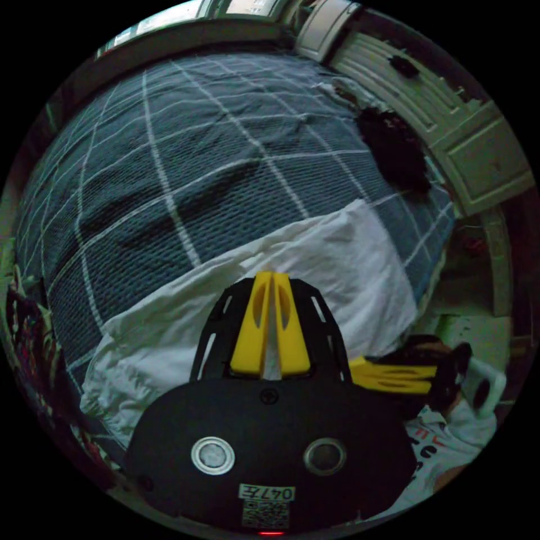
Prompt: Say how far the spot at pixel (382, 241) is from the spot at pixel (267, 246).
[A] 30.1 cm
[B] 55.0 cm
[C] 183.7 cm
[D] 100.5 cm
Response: [A]

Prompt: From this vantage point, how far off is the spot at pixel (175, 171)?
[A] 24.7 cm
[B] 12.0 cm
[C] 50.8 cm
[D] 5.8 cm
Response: [A]

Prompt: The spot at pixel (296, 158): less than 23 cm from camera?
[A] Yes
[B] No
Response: [B]

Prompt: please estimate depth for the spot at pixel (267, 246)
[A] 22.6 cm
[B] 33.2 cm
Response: [A]

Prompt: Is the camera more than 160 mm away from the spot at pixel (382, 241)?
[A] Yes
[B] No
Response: [A]

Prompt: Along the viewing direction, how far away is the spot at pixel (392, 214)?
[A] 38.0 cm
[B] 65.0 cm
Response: [A]

